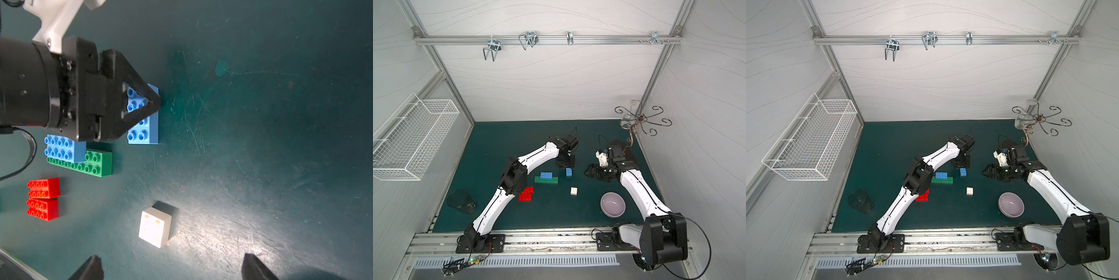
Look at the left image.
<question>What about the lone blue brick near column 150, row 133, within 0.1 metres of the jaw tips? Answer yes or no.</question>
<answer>no</answer>
